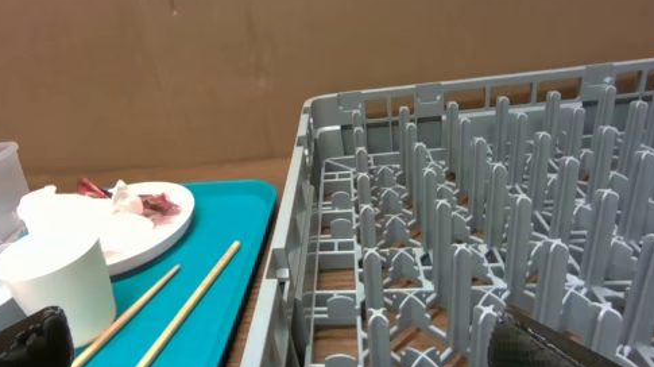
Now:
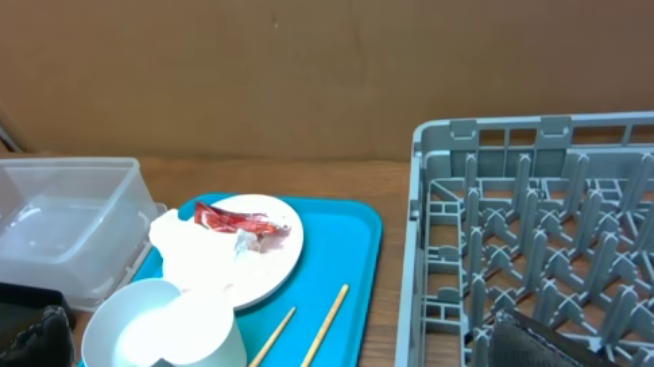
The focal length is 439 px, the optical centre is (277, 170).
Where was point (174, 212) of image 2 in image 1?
[51, 188]
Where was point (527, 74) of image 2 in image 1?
[401, 55]
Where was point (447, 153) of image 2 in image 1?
[337, 128]
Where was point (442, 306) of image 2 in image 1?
[336, 242]
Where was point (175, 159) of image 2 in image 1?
[65, 174]
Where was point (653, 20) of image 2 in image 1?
[489, 0]
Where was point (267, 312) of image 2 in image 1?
[147, 274]
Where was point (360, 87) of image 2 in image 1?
[255, 75]
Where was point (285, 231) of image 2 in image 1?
[175, 205]
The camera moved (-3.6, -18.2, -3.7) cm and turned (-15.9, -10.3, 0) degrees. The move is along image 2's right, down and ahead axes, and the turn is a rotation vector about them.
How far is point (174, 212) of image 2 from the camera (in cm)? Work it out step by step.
Same point in image 1: (51, 188)
Lens distortion: small
Corrected for the turn = (51, 188) rotated by (15.9, 10.3, 0) degrees = (139, 67)
Parallax in y = 67 − 212 = -145 px
Pixels from centre = 67 − 170 = -103 px
Depth = (focal length × move down − pixels from centre × move ahead) / parallax = (439 × (-18.2) − (-103) × (-3.7)) / (-145) = (-7989.8 − 381.1) / (-145) = -8370.9 / (-145) = 57.7 cm
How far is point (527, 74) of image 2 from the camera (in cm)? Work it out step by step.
Same point in image 1: (401, 55)
Lens distortion: small
Corrected for the turn = (401, 55) rotated by (15.9, 10.3, 0) degrees = (515, -105)
Parallax in y = -105 − 74 = -179 px
Pixels from centre = -105 − 170 = -275 px
Depth = (focal length × move down − pixels from centre × move ahead) / parallax = (439 × (-18.2) − (-275) × (-3.7)) / (-179) = (-7989.8 − 1017.5) / (-179) = -9007.3 / (-179) = 50.3 cm
